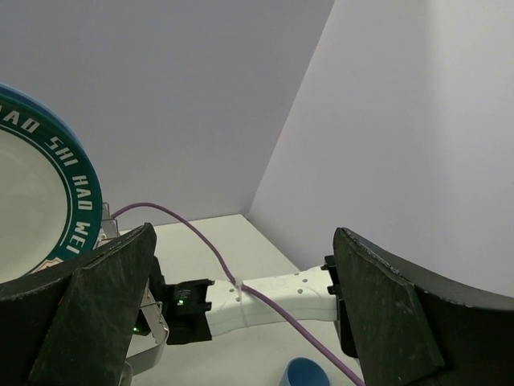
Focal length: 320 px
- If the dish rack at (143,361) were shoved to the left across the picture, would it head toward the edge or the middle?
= the edge
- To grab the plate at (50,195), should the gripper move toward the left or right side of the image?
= left
